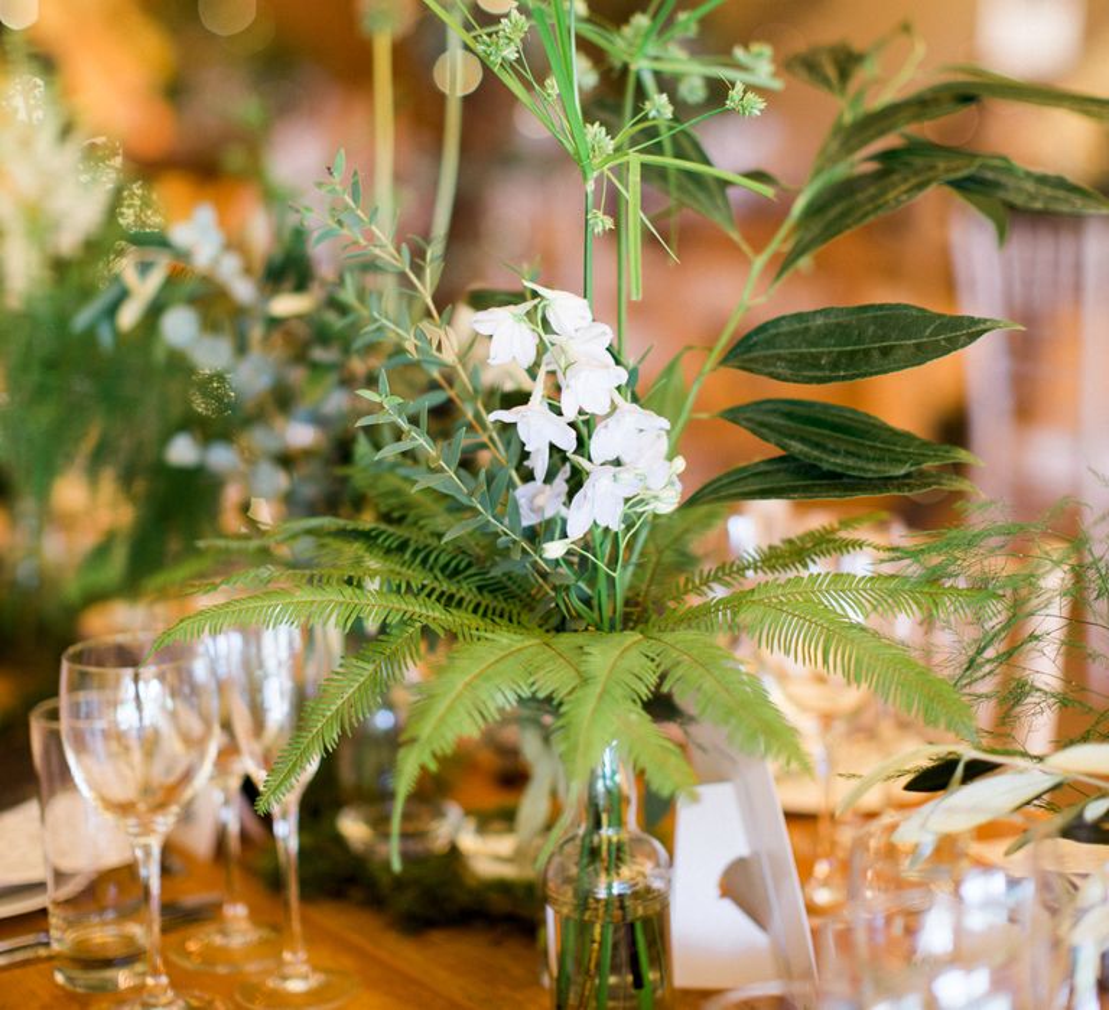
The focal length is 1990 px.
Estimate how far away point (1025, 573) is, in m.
0.933
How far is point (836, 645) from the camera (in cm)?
88.2
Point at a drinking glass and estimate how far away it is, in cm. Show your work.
Pixel: (142, 756)
Edge pixels: (130, 635), (165, 1007)
Size in the image = √((165 - 130)² + (1007 - 635)²) = 374 px
Physical size ≈ 19.7 cm
Depth = focal length · physical size / size in the image = 1990 · 19.7 / 374 = 104.8 cm
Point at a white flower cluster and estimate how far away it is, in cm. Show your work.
Pixel: (582, 391)
Edge pixels: (530, 284), (623, 521)
Size in the image = √((623 - 530)² + (521 - 284)²) = 255 px
Physical size ≈ 11.3 cm
Depth = focal length · physical size / size in the image = 1990 · 11.3 / 255 = 88.2 cm
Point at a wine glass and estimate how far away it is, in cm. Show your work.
Pixel: (262, 738)
Edge pixels: (267, 628), (302, 1009)
Size in the image = √((302 - 267)² + (1009 - 628)²) = 383 px
Physical size ≈ 21.3 cm
Depth = focal length · physical size / size in the image = 1990 · 21.3 / 383 = 110.7 cm
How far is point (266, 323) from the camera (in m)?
1.329
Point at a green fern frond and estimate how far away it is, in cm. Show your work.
Pixel: (325, 612)
Edge pixels: (161, 635), (498, 624)
Size in the image = √((498 - 161)² + (635 - 624)²) = 337 px
Physical size ≈ 15.4 cm
Depth = focal length · physical size / size in the image = 1990 · 15.4 / 337 = 90.9 cm
